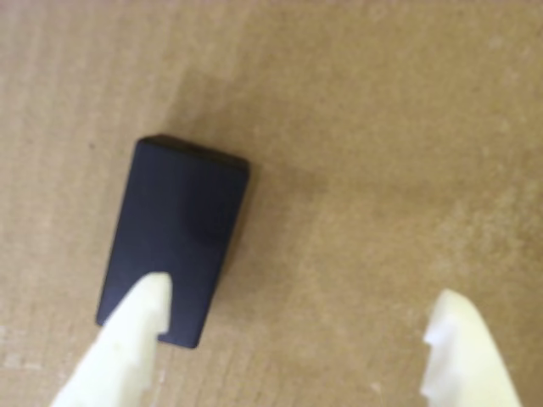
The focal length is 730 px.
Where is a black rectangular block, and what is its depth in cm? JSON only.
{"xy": [185, 188], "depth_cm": 12.5}
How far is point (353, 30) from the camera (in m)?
0.134
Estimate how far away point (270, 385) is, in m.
0.157
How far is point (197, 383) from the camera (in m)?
0.156
